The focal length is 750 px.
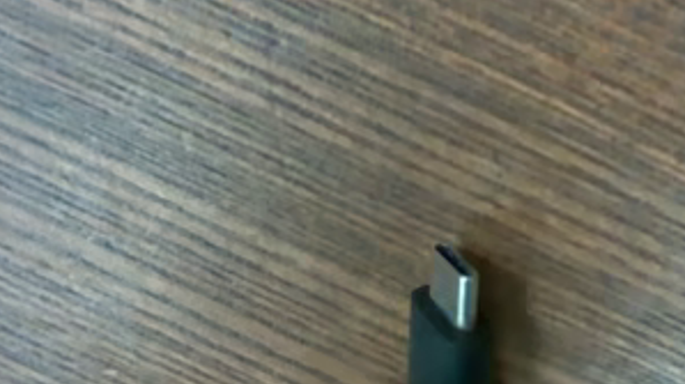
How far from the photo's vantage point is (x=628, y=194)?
78mm

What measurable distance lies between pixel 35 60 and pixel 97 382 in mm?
44

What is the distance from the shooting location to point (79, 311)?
104mm

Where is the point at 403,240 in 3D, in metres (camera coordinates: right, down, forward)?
(0.007, 0.006, 0.088)

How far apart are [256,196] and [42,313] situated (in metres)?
0.04

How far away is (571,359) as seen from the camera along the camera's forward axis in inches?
3.44

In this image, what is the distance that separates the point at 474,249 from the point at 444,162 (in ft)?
0.04

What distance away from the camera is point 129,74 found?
8.9cm

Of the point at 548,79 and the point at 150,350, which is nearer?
the point at 548,79

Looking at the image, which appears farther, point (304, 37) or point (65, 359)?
point (65, 359)

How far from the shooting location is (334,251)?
0.09 metres

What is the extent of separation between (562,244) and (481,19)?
2.7 cm

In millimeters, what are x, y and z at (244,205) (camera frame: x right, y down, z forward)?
(-11, 2, 92)

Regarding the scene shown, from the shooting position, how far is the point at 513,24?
7.6 cm

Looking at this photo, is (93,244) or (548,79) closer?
(548,79)

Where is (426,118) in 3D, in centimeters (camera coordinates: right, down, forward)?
(0.9, -0.8, 8.2)

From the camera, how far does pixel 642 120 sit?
0.07 meters

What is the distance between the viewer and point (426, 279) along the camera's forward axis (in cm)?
8.9

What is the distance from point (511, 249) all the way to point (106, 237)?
0.166ft

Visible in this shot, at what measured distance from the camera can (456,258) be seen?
0.09m

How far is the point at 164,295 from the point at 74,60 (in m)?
0.03
